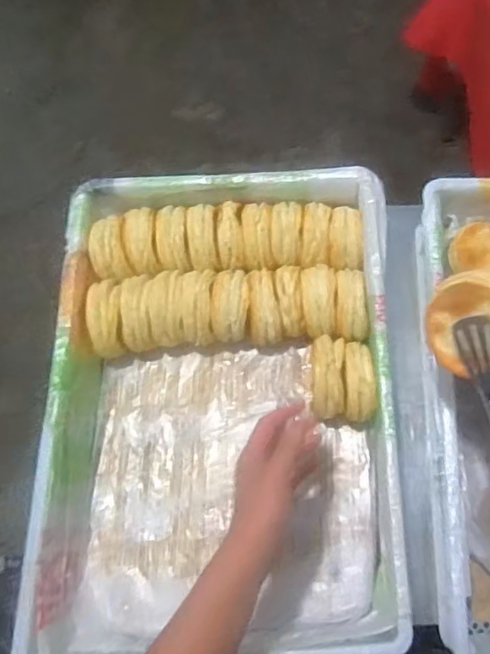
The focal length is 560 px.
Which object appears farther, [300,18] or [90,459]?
[300,18]

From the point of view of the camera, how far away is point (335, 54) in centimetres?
195.9

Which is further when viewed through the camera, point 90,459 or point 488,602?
point 90,459

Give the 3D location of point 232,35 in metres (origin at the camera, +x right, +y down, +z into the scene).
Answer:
(-0.040, -1.116, 2.120)

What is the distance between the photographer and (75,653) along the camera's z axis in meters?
0.693

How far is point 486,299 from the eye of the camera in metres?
0.486

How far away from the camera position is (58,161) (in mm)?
2176

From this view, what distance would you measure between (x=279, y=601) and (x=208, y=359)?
0.329m

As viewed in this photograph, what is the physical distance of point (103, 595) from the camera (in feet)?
2.471

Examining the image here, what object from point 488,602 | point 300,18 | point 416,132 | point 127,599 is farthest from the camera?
point 300,18

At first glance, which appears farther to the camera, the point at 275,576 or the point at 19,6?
the point at 19,6

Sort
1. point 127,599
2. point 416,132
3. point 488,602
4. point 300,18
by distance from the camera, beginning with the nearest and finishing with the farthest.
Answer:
point 488,602
point 127,599
point 416,132
point 300,18

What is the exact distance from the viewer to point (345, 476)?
74.2 centimetres

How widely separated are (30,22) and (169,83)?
517 millimetres

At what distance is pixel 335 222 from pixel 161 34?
69.30 inches

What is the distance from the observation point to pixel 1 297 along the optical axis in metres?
2.111

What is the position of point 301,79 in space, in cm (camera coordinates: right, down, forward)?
(21.4, -91.2, 200.2)

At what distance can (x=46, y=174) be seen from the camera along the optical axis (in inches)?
85.43

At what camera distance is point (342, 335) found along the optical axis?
743mm

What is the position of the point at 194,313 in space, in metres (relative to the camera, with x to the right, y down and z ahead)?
(-0.060, -0.020, 0.757)

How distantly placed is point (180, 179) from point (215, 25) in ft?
5.351

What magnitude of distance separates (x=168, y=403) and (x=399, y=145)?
120.1 centimetres

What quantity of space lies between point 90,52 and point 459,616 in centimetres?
222.4
